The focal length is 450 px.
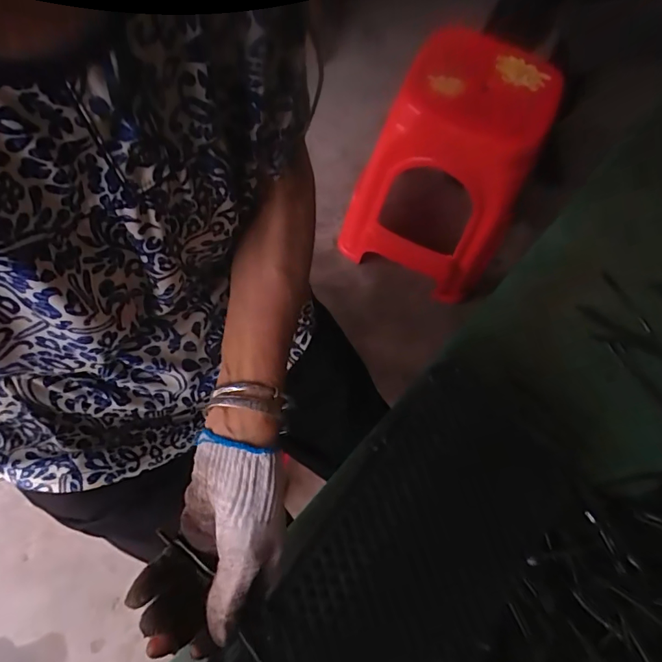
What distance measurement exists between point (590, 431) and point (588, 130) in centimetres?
91.8

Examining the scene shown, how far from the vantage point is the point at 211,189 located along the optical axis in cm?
30.4

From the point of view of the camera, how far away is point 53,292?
0.800 feet

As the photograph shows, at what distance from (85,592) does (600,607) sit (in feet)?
2.977

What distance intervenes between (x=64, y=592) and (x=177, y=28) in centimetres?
103.7

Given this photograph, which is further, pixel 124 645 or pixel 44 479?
pixel 124 645

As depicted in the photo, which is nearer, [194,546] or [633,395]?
[194,546]

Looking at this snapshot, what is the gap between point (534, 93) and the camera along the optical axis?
88.5 centimetres

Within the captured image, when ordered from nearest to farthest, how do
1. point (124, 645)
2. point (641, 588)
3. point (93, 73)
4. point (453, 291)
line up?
1. point (93, 73)
2. point (641, 588)
3. point (124, 645)
4. point (453, 291)

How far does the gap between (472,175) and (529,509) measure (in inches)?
24.94

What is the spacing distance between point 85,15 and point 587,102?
49.21 inches

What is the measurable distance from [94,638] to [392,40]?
1906 mm

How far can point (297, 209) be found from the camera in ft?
1.225

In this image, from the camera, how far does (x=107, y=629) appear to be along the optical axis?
2.795ft

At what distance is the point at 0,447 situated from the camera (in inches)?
15.95

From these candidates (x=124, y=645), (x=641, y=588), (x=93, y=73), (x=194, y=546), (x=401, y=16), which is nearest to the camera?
(x=93, y=73)

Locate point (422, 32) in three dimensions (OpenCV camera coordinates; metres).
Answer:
(0.313, -1.020, 1.540)

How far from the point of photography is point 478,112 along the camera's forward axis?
880 millimetres

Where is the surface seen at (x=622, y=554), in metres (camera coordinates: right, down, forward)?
(0.264, 0.203, 0.409)

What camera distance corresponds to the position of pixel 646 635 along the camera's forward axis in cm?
38.2

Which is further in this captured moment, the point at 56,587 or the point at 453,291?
the point at 453,291

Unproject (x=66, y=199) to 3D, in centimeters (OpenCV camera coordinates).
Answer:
(-13.3, -6.6, 22.7)

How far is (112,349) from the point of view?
0.326 metres
